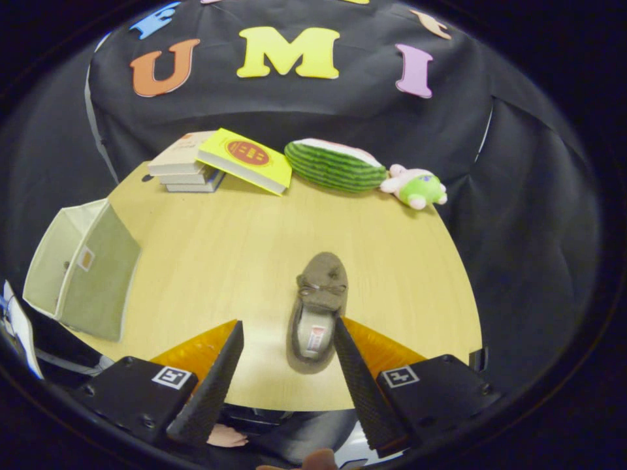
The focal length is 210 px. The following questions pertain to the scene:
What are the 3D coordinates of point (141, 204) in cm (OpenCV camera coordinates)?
(-51.9, -11.5, 49.4)

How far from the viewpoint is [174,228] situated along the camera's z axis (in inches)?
17.58

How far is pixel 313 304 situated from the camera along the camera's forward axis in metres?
0.285

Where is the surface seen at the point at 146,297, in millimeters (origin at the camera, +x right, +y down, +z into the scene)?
(-326, 140, 311)

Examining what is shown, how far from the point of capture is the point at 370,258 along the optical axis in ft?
1.471

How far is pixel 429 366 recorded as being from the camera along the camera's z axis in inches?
2.71

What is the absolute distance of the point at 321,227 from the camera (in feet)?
1.635

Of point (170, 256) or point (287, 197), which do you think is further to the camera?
point (287, 197)

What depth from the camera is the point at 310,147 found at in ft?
1.764

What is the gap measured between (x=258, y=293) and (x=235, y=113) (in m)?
0.692

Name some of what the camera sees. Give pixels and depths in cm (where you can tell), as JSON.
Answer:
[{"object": "yellow book", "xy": [246, 159], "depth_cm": 52.5}, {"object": "beige fabric storage box", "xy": [83, 271]}, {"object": "wooden table", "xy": [230, 262], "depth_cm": 40.1}, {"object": "brown-grey shoe", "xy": [318, 306], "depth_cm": 28.7}, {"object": "watermelon-slice plush", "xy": [334, 165], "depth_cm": 53.5}]

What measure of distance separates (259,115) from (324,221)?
509 mm

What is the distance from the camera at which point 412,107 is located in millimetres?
609

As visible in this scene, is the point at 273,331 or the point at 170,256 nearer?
the point at 273,331

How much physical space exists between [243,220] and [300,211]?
0.142 meters

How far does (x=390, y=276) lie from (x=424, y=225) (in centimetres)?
23.9

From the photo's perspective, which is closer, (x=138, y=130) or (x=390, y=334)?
(x=390, y=334)

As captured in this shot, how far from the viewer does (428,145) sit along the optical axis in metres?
0.738
